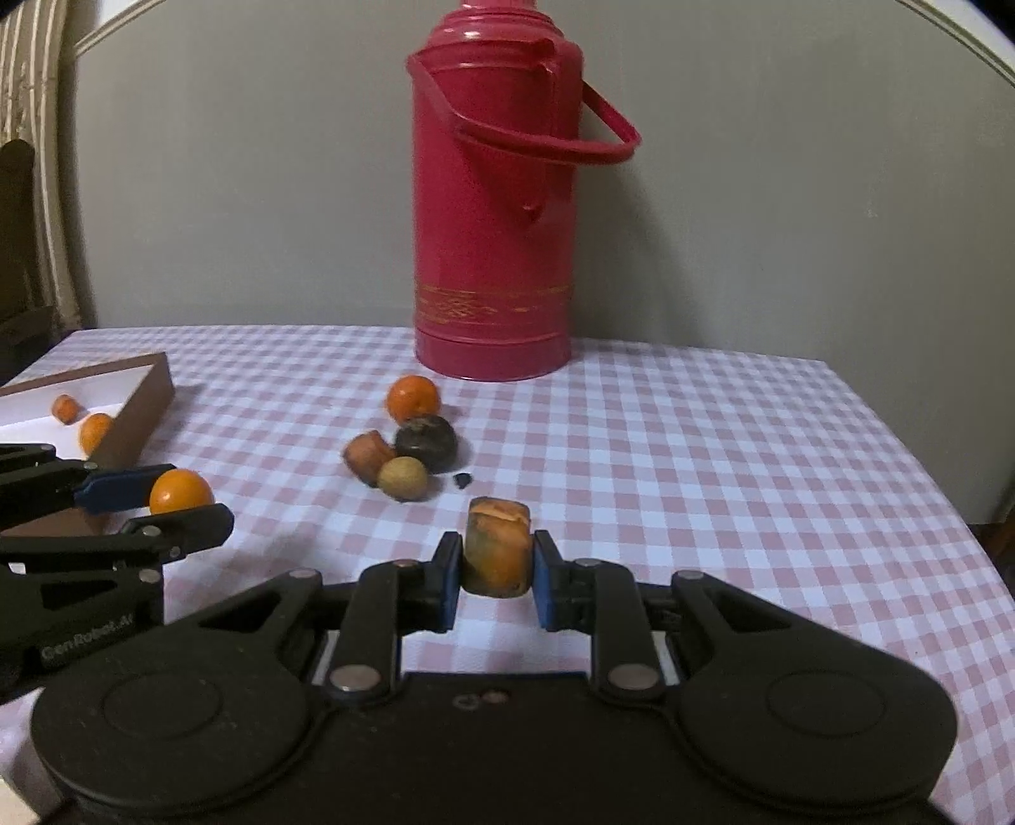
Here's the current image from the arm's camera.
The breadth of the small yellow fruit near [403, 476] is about one inch.
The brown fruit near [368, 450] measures one inch across.
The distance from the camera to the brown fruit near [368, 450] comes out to eleven inches.
